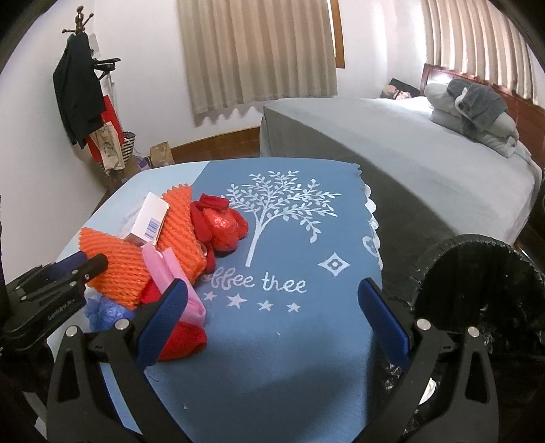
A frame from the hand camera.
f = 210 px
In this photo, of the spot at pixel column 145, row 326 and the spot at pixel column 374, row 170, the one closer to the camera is the spot at pixel column 145, row 326.
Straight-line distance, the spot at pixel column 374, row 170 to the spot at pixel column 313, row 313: 51.2 cm.
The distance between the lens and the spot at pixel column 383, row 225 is 56.3 cm.
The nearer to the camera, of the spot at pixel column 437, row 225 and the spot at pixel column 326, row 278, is the spot at pixel column 326, row 278.
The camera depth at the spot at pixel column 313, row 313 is 17.8 cm.
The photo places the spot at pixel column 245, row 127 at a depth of 198.6 cm.
